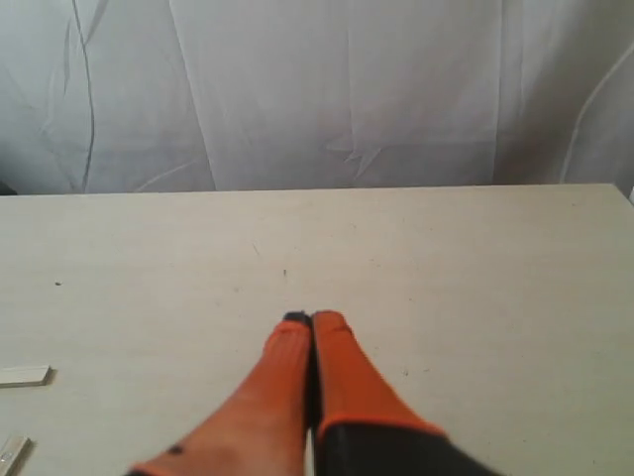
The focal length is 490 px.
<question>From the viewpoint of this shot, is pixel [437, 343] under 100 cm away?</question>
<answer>Yes.</answer>
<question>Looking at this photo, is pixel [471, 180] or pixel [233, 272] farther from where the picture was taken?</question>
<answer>Pixel [471, 180].</answer>
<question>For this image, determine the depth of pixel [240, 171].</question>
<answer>Approximately 83.7 cm.</answer>
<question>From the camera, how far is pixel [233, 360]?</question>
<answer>Approximately 46.7 cm.</answer>
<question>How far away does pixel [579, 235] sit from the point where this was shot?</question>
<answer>Approximately 58.7 cm.</answer>
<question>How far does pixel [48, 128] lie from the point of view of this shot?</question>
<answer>Approximately 82.7 cm.</answer>
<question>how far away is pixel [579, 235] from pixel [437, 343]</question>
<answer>Approximately 25.1 cm.</answer>
